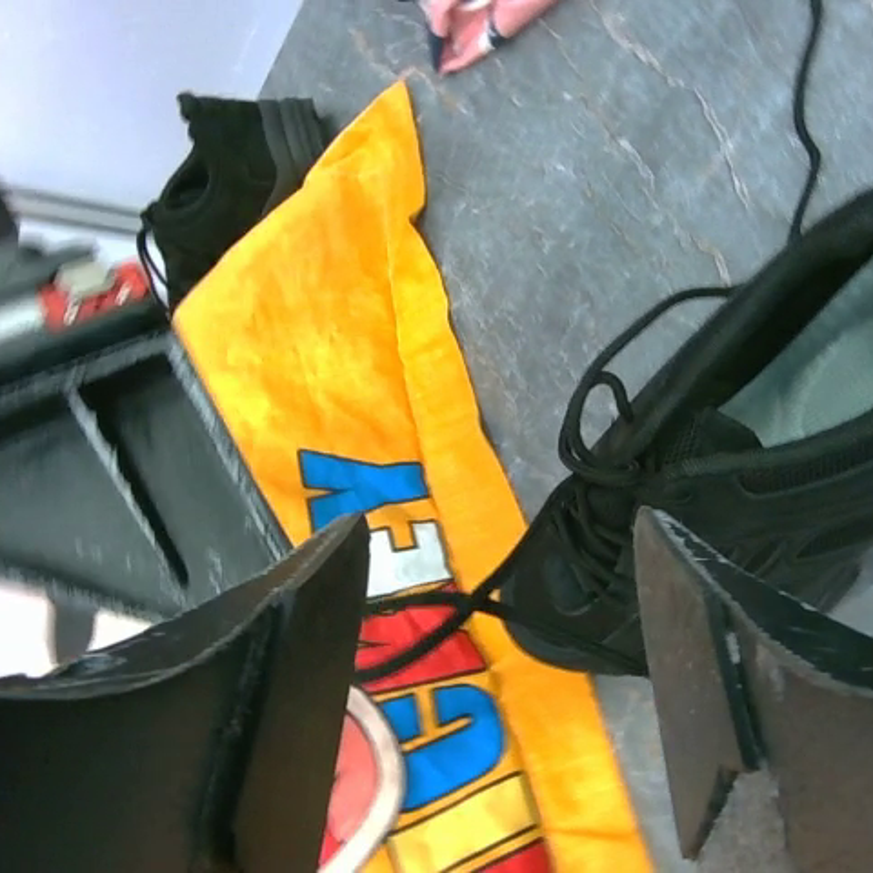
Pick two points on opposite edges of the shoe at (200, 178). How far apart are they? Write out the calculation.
Physical size: about 16.2 cm
Opposite edges: (138, 239), (281, 100)
Size in the image = sqrt((281 - 138)^2 + (239 - 100)^2) = 199 px
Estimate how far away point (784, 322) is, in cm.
23.2
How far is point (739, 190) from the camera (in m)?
0.317
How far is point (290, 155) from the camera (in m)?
0.535
